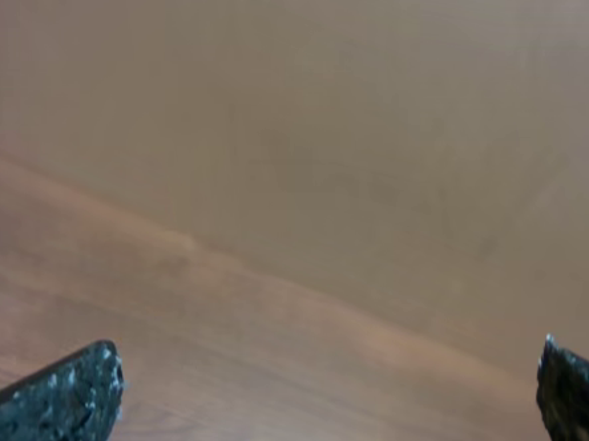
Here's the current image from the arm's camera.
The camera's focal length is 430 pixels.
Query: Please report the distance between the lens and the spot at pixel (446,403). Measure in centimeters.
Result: approximately 58.9 centimeters
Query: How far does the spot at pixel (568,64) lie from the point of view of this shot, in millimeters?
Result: approximately 426 millimeters
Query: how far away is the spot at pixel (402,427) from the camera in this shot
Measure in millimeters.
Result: approximately 540 millimeters
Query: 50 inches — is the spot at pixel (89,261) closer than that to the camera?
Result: yes
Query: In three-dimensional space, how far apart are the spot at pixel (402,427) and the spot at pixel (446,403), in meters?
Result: approximately 0.090 meters
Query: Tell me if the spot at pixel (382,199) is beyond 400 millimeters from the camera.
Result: yes
